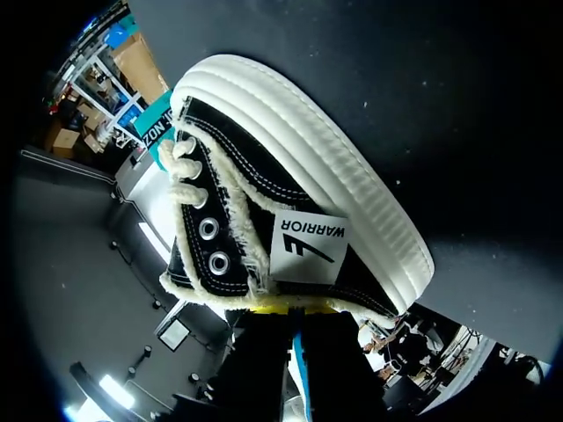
The image puts point (x=242, y=218) at a depth of 8.6cm.
The image puts point (x=226, y=237) at a depth of 8.6cm.
The image puts point (x=304, y=173) at a depth of 8.0cm.
The image puts point (x=147, y=285) at a depth of 275.0cm.
The image puts point (x=223, y=208) at a depth of 8.8cm.
The image puts point (x=277, y=234) at a depth of 8.0cm.
From the lens, point (x=172, y=283) is about 8.4cm away.
The distance of point (x=172, y=283) from point (x=304, y=173) is about 9.2cm.
